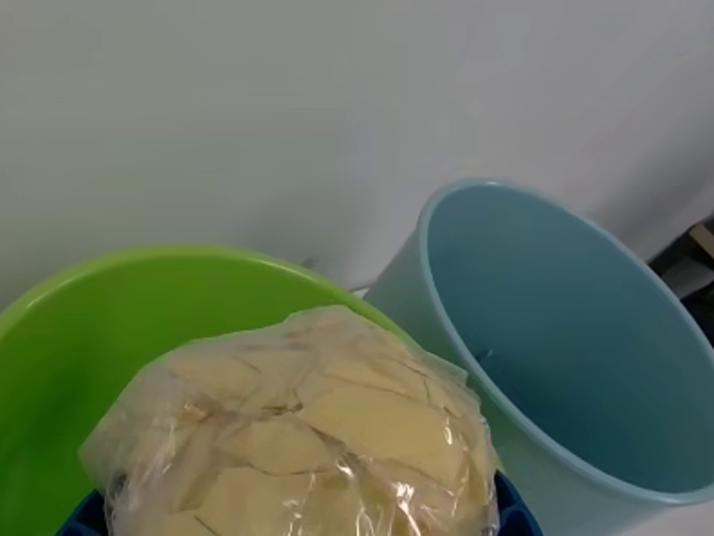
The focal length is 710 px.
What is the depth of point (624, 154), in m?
0.706
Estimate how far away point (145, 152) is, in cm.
31.1
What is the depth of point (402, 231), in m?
0.537
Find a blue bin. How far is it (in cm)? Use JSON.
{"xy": [588, 381], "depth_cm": 38.1}
